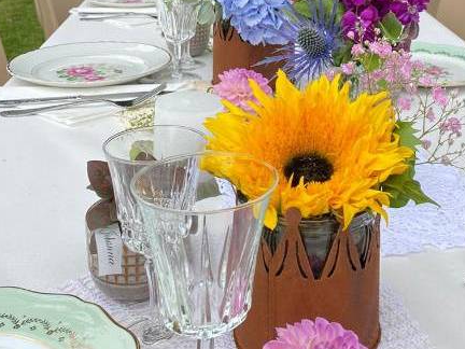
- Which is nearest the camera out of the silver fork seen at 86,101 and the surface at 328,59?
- The surface at 328,59
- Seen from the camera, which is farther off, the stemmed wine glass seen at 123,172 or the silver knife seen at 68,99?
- The silver knife
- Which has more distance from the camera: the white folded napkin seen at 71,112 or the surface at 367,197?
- The white folded napkin seen at 71,112
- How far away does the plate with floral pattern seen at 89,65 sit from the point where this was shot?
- 1.72 m
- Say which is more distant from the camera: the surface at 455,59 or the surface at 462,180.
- The surface at 455,59
